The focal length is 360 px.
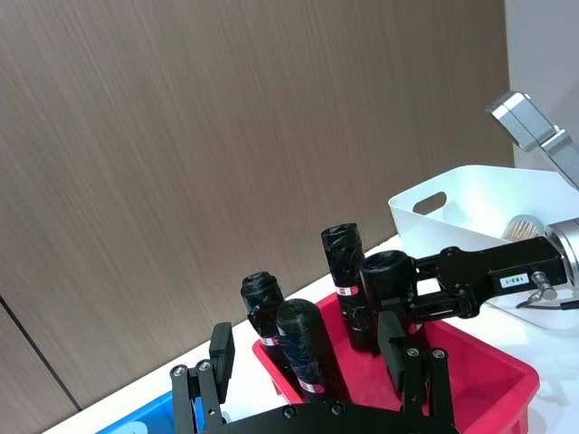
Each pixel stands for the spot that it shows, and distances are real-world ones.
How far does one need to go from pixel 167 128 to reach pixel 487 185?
0.54 metres

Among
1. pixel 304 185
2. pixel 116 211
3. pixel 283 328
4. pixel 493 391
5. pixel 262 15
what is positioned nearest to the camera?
pixel 283 328

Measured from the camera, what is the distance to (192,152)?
518 mm

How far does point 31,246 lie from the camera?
0.45 metres

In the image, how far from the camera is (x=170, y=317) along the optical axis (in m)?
0.55

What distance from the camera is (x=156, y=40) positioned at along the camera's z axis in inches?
18.52

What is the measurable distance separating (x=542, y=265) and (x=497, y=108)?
5.17 inches

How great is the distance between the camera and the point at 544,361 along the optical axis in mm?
379

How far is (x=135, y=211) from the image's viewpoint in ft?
1.63

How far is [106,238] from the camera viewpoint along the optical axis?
0.49 metres

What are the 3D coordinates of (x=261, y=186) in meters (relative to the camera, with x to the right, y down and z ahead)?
(-0.049, -0.040, 0.576)

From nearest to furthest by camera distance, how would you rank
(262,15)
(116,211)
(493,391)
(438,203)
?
(493,391), (116,211), (262,15), (438,203)

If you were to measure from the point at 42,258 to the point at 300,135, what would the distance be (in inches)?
16.07

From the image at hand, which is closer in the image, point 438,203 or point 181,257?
point 181,257

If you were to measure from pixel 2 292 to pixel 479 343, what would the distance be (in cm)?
55.3

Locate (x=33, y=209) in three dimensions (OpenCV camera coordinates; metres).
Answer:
(-0.324, -0.003, 0.443)

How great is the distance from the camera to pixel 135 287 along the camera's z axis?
1.693 ft

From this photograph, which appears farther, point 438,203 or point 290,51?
point 438,203

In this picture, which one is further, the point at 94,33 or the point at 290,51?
the point at 290,51

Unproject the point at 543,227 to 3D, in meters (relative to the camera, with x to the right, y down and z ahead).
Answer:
(0.387, 0.024, 0.542)

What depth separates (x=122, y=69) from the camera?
1.507 feet

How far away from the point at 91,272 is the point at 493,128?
842mm

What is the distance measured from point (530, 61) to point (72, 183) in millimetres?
880
